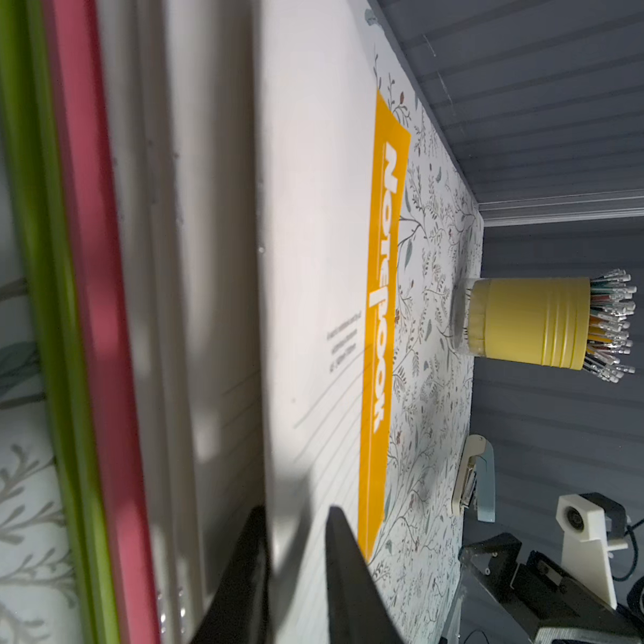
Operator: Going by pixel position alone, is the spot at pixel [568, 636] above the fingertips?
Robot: no
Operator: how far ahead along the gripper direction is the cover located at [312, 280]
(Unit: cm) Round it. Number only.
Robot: 3
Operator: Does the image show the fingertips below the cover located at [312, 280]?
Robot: yes
